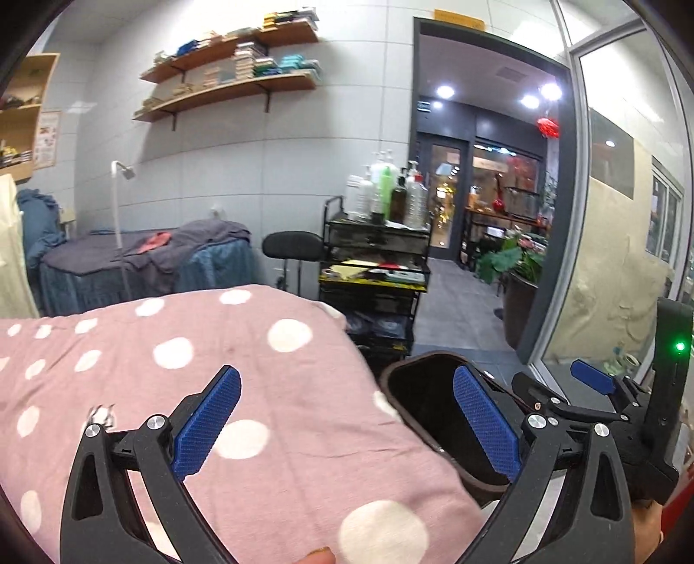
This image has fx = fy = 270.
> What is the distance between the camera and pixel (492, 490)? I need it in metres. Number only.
0.212
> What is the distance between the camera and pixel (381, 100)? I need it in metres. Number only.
1.045
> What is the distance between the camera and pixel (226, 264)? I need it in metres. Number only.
1.019
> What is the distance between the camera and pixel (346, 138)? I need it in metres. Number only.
1.143
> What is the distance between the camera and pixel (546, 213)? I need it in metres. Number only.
3.458
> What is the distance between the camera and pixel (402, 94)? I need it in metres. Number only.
1.017
